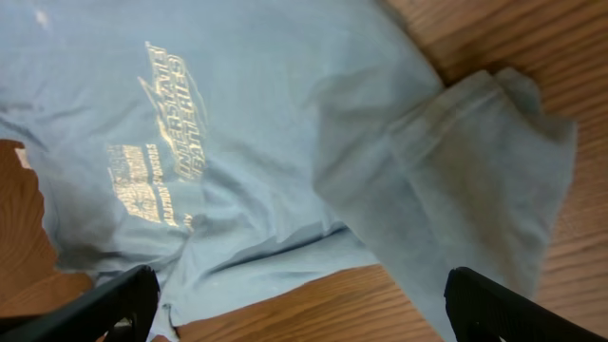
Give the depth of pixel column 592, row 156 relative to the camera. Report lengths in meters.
Its depth is about 0.180 m.
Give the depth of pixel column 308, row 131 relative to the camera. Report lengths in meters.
Its depth is about 0.236 m.
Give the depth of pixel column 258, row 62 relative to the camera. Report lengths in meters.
Its depth is about 0.227 m.
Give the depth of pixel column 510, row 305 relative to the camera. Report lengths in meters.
Its depth is about 0.068 m.
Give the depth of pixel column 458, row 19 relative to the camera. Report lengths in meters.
Its depth is about 0.176 m.
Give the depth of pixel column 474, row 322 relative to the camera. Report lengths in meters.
Its depth is about 0.081 m.
